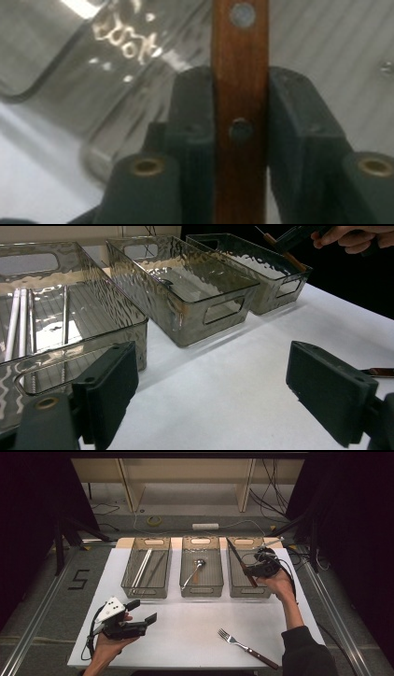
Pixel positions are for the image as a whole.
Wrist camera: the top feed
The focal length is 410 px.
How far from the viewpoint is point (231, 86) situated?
0.279 feet

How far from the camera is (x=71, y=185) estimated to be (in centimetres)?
22.2

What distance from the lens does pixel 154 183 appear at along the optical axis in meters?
0.07

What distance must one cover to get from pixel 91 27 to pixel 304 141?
11.7 cm

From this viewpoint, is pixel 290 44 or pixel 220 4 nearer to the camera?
pixel 220 4

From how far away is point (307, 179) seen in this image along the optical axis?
0.237 ft

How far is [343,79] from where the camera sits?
0.722 ft

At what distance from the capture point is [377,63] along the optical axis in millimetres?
221

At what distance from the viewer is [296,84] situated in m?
0.09

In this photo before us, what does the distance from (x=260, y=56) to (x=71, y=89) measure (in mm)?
115

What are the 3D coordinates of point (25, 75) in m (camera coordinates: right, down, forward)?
(-0.101, -0.022, 0.242)

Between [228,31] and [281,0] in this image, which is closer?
[228,31]

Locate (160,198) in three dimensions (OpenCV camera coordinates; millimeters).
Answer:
(-5, 13, 62)

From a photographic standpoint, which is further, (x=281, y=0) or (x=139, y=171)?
(x=281, y=0)

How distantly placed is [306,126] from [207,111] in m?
0.02

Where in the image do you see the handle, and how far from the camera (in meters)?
(239,130), 0.088 meters

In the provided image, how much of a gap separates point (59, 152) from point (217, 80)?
165mm

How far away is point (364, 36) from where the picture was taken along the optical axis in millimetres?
225
